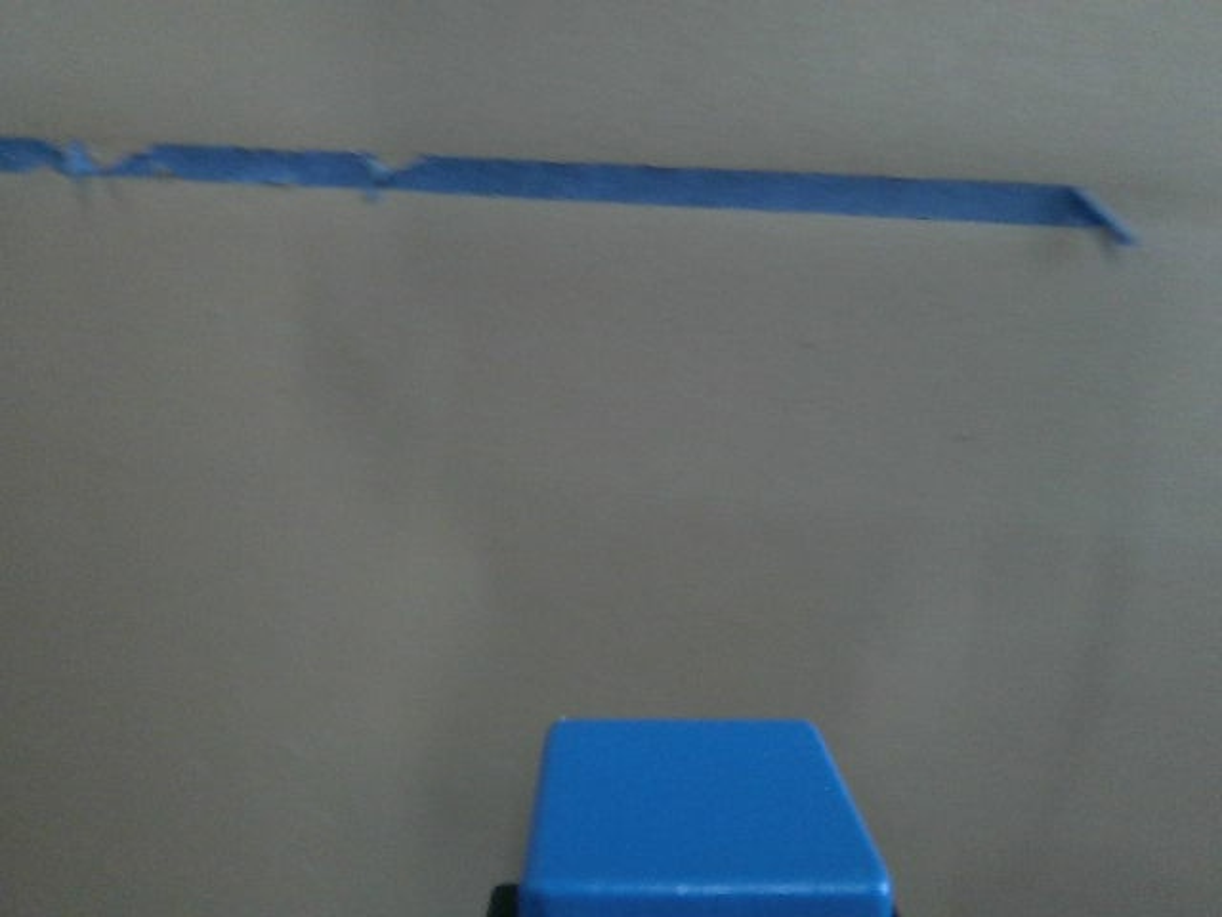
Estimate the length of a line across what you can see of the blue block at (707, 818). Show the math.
Real span ≈ 4.6 cm
Edges: (535, 818), (860, 818)
Apparent span = 860 − 535 = 325 px
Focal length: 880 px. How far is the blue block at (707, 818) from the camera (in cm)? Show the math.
Depth = focal length × real span ÷ apparent span = 880 × 4.6 ÷ 325 = 12.5 cm
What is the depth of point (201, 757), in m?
0.26
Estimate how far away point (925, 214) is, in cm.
22.0
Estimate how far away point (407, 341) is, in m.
0.24
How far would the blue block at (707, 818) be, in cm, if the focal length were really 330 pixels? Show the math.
Depth = focal length × real span ÷ apparent span = 330 × 4.6 ÷ 325 = 4.7 cm
